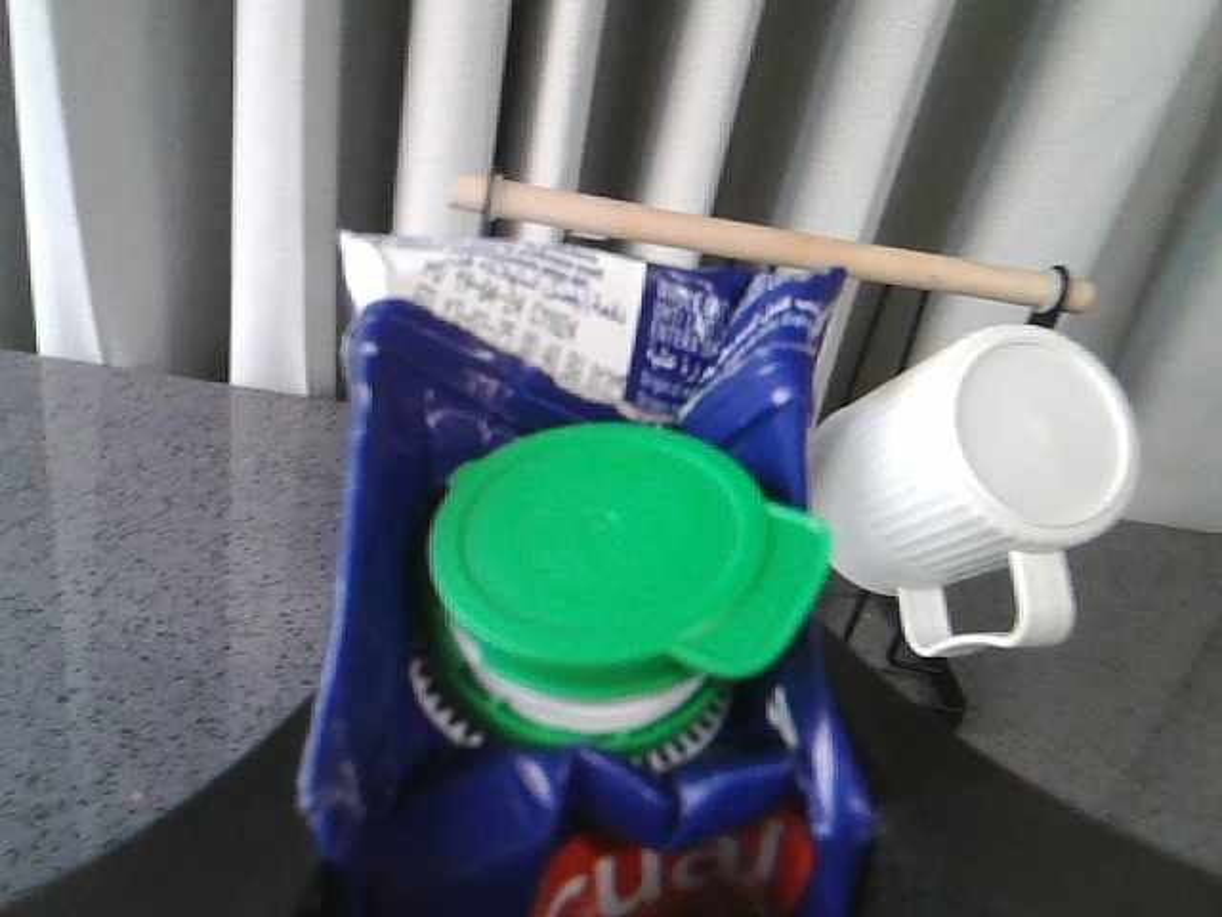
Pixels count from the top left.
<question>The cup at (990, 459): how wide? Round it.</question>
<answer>4in</answer>
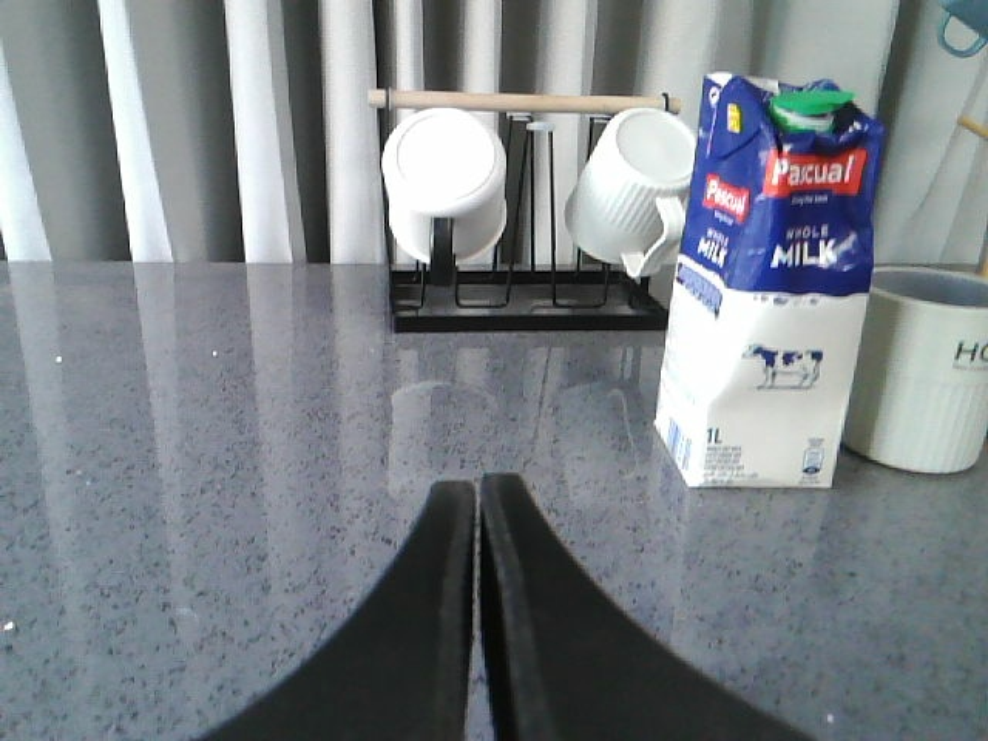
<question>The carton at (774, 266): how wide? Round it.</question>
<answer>4in</answer>
